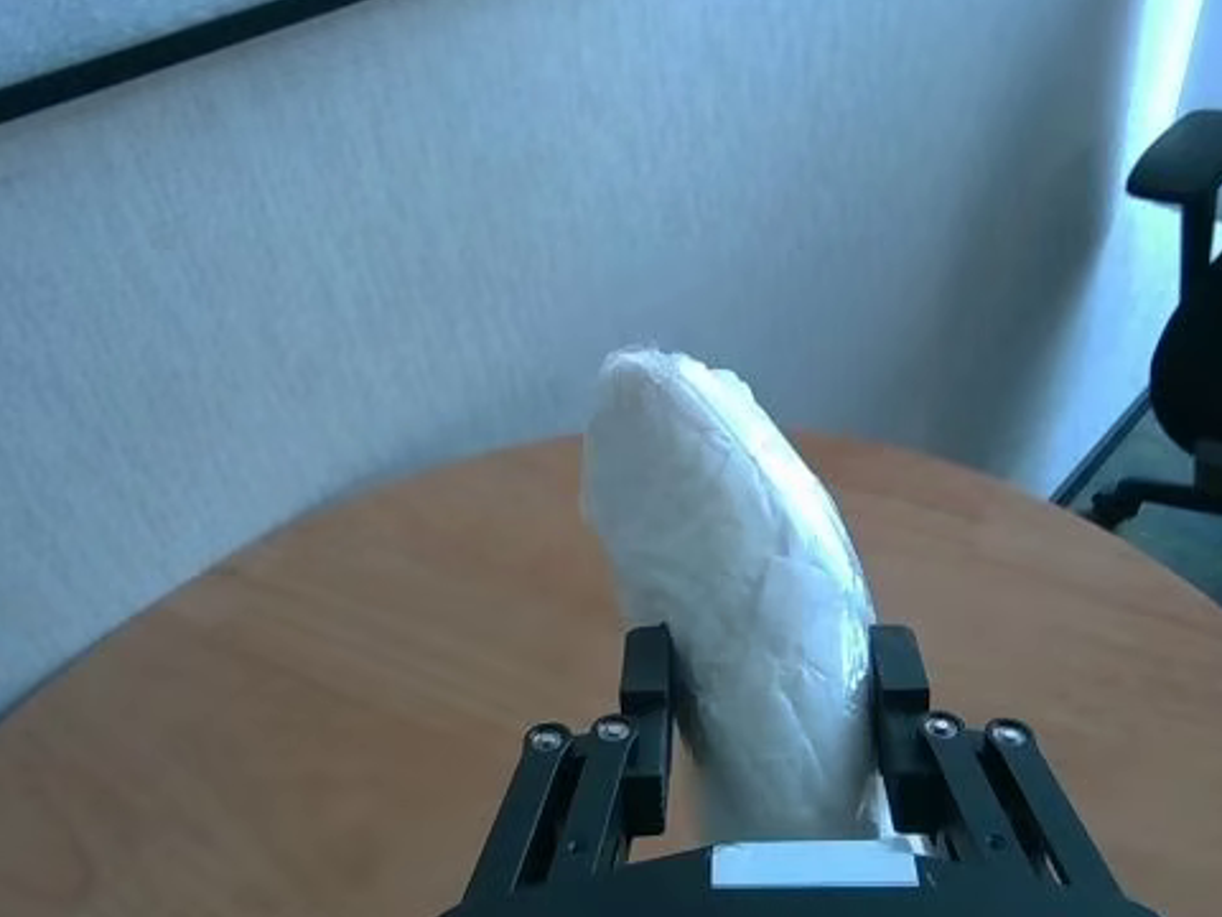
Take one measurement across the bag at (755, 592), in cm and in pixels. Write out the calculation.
Actual span ≈ 3.5 cm
Edges: (668, 626), (856, 554)
Span in pixels = √((856 − 668)² + (626 − 554)²) = 201 px
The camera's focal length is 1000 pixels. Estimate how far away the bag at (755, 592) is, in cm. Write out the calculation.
Distance = focal length × actual span ÷ span in pixels = 1000 × 3.5 ÷ 201 = 17.4 cm
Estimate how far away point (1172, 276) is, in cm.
156.8
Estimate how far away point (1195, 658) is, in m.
0.393
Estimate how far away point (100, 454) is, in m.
0.448
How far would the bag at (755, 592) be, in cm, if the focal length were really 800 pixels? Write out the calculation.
Distance = focal length × actual span ÷ span in pixels = 800 × 3.5 ÷ 201 = 13.9 cm
